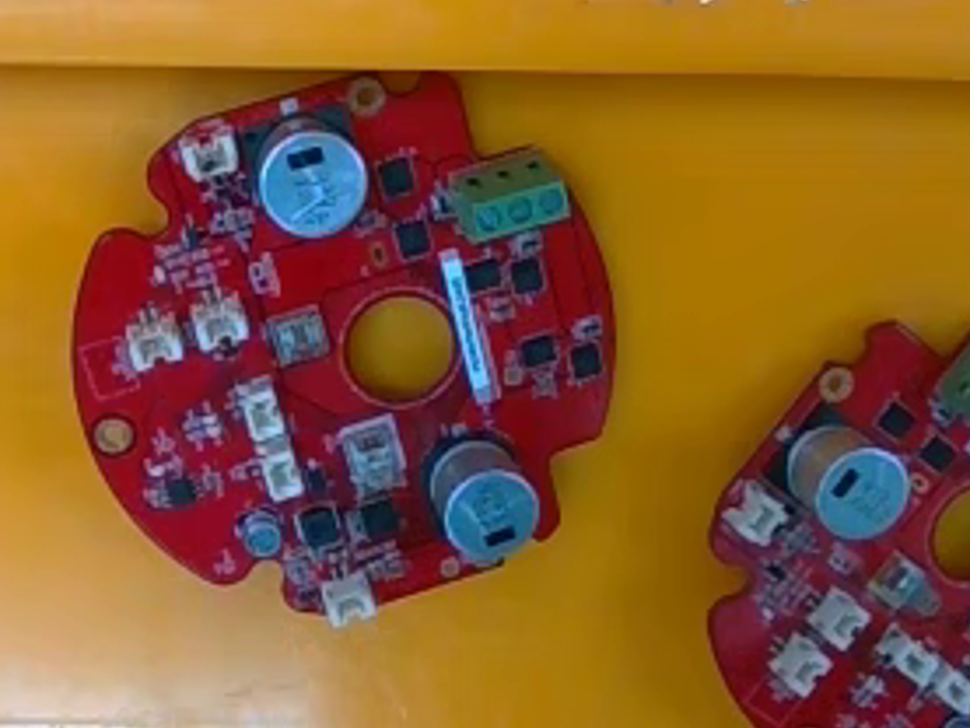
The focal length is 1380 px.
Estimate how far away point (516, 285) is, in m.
0.232
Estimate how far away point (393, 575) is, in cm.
24.4
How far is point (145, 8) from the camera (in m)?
0.156
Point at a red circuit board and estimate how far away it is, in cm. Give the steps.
Location: (187, 453)
Edges: (90, 440), (598, 247)
Apparent span = √((598 − 90)² + (440 − 247)²) = 543 px
Real span ≈ 9.0 cm
Depth = focal length × real span / apparent span = 1380 × 9.0 / 543 = 22.9 cm
